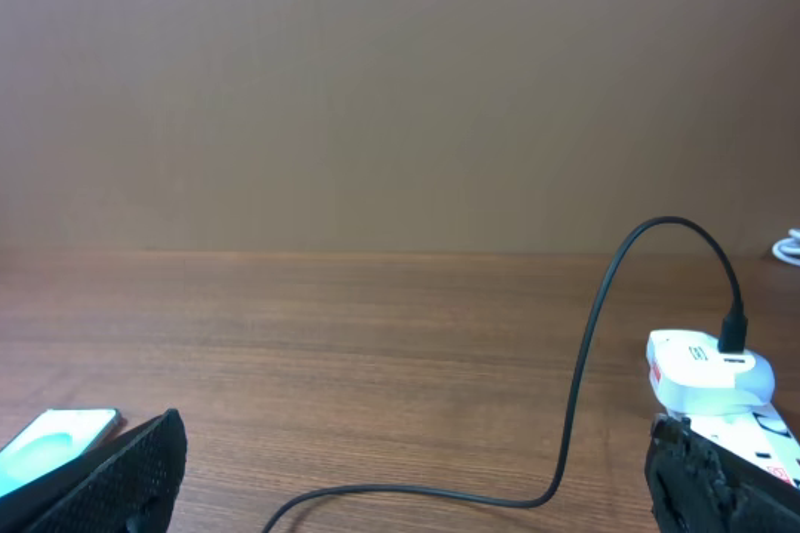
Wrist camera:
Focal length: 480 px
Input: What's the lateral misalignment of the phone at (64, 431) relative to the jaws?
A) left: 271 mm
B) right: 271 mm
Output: A) left: 271 mm
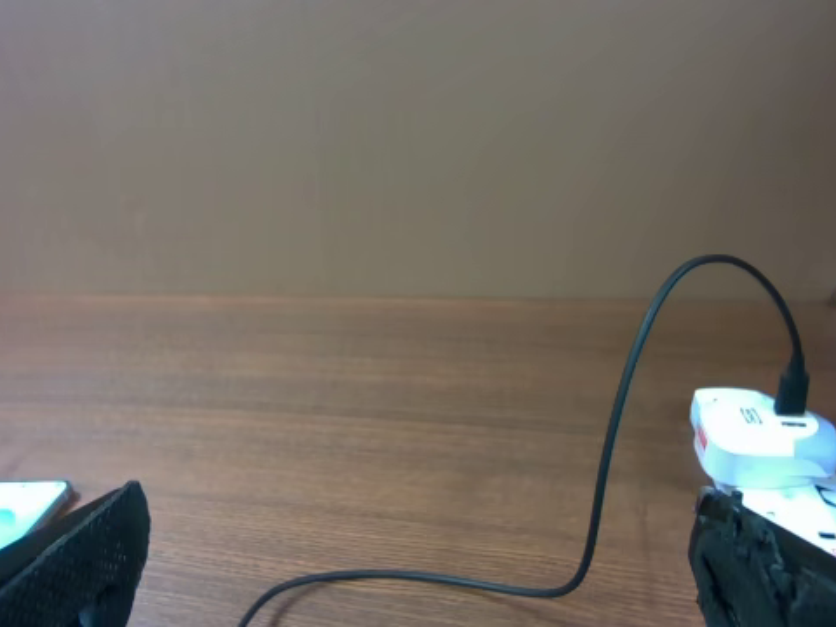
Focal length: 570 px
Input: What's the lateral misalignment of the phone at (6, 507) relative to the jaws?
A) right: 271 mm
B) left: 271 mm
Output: B) left: 271 mm
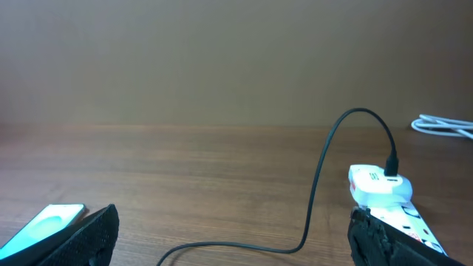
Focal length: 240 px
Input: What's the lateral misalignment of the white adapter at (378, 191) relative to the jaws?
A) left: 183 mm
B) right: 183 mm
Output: B) right: 183 mm
